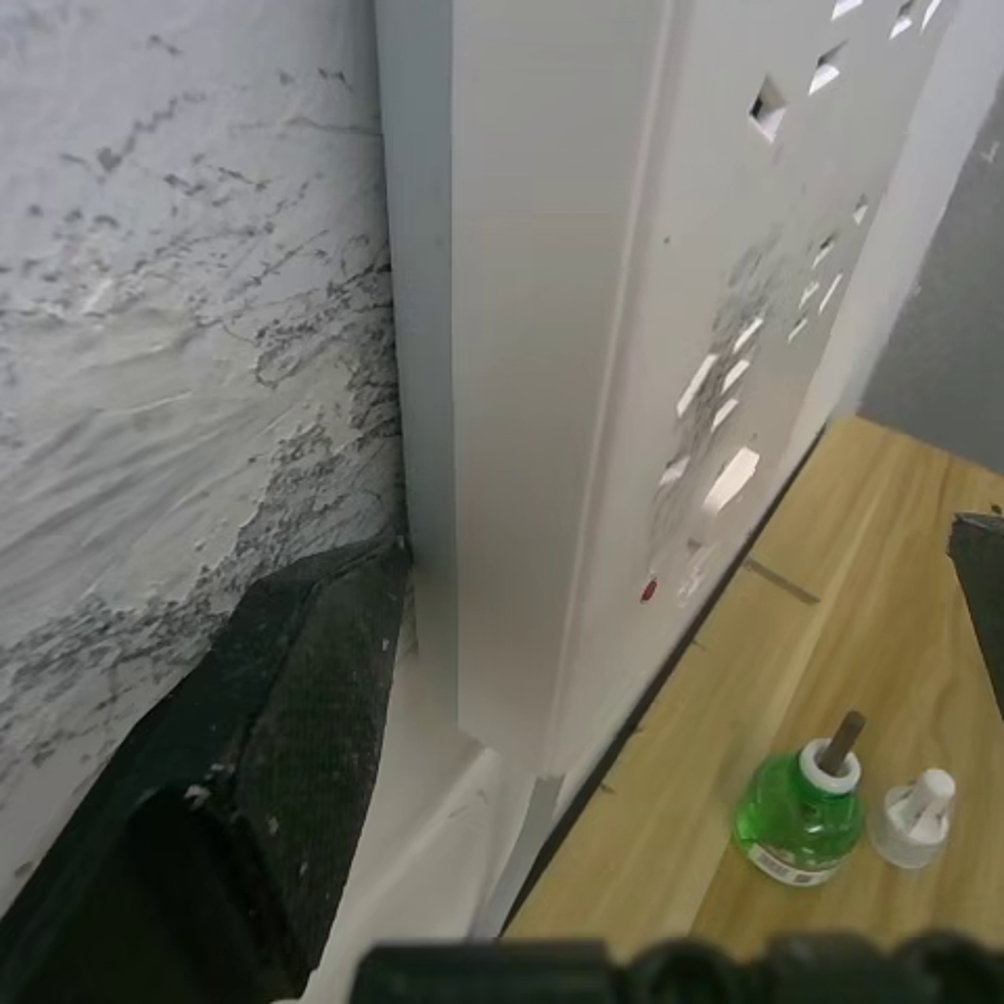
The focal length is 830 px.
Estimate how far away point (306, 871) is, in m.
0.070
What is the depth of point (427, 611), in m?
0.110
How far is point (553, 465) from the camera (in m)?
0.084
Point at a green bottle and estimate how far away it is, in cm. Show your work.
Pixel: (800, 814)
Opposite edges: (743, 797), (858, 799)
Span in pixels = √((858 - 743)² + (799 - 797)²) = 115 px
Real span ≈ 4.1 cm
Depth = focal length · real span / span in pixels = 830 · 4.1 / 115 = 29.6 cm
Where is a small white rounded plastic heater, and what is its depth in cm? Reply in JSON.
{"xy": [906, 831], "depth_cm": 30.7}
